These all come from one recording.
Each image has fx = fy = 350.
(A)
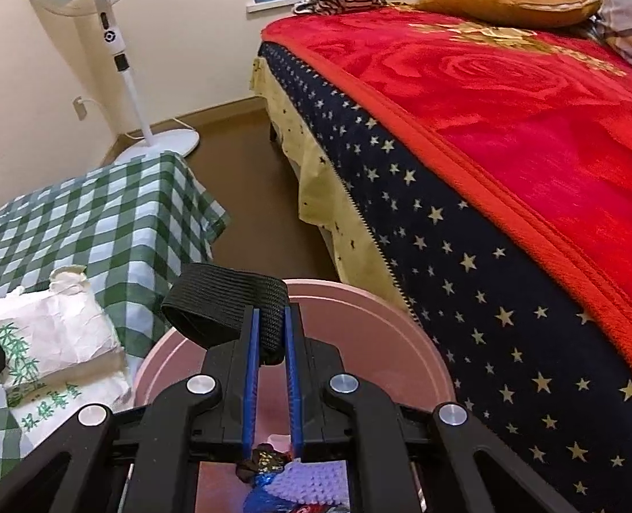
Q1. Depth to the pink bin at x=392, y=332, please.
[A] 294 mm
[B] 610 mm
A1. A

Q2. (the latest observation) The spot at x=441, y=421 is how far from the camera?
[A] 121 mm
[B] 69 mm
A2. B

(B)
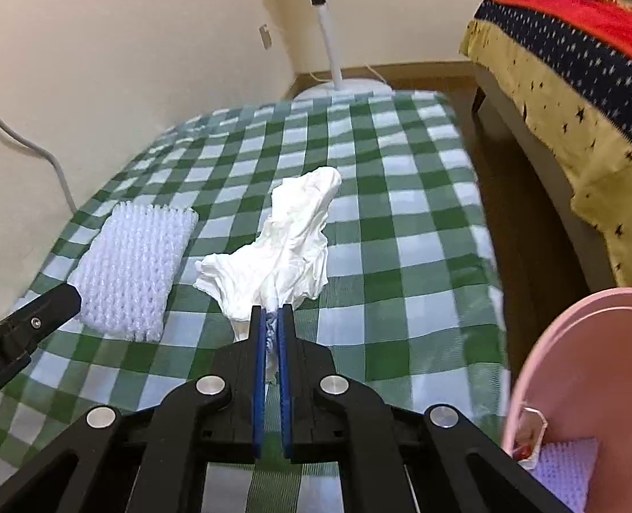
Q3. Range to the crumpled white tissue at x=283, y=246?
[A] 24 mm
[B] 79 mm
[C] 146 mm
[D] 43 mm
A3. C

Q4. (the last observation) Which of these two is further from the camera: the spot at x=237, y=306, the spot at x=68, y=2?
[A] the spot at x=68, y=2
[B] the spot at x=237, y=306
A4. A

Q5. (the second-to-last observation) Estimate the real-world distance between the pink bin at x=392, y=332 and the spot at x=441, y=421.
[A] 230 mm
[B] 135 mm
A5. A

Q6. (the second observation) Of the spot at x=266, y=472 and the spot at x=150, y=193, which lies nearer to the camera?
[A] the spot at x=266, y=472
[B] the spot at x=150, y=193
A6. A

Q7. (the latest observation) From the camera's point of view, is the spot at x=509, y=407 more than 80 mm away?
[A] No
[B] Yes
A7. B

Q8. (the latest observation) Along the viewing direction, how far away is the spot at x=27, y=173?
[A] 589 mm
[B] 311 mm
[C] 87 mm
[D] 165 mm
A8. B

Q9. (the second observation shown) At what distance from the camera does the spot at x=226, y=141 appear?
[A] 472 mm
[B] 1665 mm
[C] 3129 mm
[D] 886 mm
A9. A

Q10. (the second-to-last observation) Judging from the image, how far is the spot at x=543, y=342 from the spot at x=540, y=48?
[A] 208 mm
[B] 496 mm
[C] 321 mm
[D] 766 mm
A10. B

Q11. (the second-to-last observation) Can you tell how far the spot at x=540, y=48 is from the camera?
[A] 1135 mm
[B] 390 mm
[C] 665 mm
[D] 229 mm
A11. B

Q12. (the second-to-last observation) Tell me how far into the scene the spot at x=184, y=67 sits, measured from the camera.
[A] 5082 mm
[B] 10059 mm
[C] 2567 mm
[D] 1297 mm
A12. D

